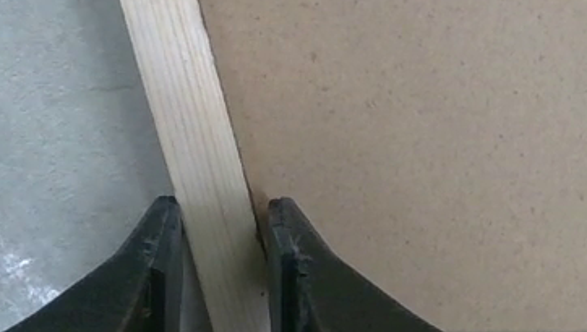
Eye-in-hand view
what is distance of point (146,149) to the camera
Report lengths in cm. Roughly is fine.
Somewhere near 16 centimeters.
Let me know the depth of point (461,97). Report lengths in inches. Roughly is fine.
It's about 6 inches away.
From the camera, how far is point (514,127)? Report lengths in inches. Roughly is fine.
7 inches from the camera.
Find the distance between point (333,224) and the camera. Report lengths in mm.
164 millimeters.
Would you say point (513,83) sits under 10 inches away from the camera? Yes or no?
yes
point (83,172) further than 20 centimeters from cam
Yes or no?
no
